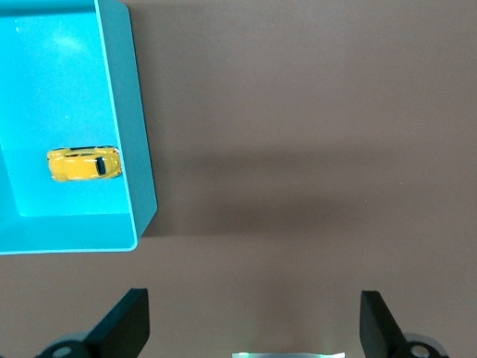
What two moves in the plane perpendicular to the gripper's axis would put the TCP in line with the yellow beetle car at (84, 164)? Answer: left: 259 mm / up: 29 mm
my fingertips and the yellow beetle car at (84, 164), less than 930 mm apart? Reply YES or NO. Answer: YES
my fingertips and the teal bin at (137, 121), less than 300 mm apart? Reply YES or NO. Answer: NO
